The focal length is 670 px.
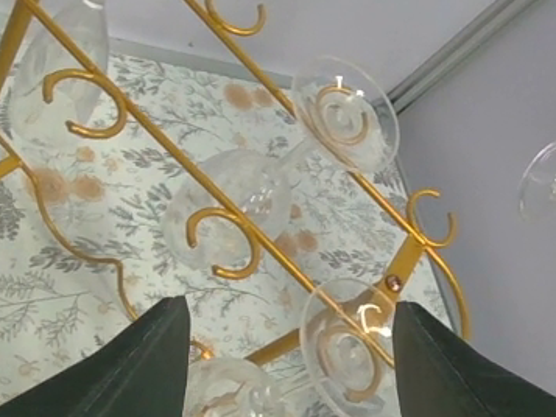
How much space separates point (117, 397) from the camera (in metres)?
0.091

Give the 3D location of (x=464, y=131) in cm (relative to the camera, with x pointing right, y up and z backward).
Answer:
(27.0, 11.0, -95.7)

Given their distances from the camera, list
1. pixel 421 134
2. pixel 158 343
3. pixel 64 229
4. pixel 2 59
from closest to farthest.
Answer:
pixel 158 343 → pixel 2 59 → pixel 64 229 → pixel 421 134

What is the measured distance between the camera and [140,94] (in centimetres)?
75.0

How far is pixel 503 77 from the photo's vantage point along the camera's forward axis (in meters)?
0.909

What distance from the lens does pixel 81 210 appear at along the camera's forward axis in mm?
639

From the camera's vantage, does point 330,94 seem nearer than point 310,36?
Yes

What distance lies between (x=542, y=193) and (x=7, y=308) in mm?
644

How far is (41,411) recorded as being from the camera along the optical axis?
0.086 meters

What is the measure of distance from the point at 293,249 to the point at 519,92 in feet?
1.265

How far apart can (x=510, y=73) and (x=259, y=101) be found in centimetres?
34.4

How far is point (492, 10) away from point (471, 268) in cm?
35.6

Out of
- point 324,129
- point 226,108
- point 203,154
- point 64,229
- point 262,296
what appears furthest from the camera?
point 226,108

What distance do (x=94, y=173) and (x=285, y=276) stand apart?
0.231 metres

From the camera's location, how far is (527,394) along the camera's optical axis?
0.297 feet

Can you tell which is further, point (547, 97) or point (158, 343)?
point (547, 97)

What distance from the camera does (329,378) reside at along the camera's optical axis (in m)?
0.276

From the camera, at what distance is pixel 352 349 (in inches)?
11.46

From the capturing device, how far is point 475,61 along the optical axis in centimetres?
94.5

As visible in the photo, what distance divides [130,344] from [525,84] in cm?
86.6

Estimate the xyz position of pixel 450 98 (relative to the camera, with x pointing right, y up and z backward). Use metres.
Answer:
(0.255, 0.161, -0.979)

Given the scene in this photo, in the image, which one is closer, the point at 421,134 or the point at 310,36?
the point at 310,36

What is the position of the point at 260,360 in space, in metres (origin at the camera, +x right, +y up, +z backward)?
(-0.010, -0.094, -0.414)
